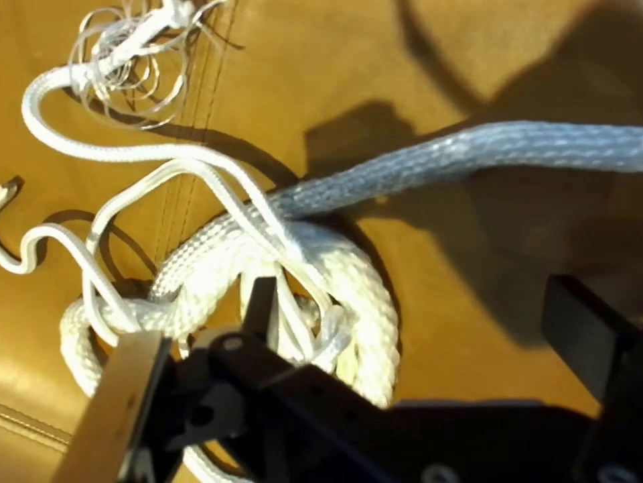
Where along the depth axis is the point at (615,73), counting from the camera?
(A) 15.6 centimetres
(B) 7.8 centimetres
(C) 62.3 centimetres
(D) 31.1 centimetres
A
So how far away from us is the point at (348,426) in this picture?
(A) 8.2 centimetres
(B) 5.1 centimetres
A
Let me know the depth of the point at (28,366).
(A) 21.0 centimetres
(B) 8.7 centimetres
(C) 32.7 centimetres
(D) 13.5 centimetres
C
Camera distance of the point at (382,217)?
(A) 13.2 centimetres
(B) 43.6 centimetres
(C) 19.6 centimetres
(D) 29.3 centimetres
C
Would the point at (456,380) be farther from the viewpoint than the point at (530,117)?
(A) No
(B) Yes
B
